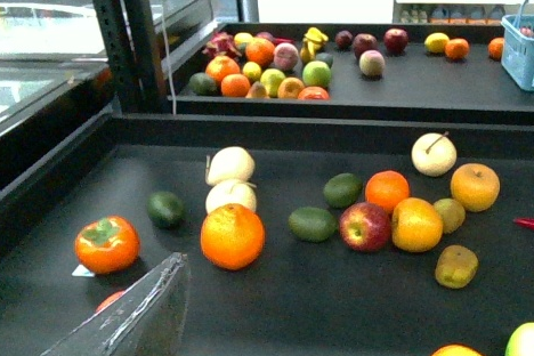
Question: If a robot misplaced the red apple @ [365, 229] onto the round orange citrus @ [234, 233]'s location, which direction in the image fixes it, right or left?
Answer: right

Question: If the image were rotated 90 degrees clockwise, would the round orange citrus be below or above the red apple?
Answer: above

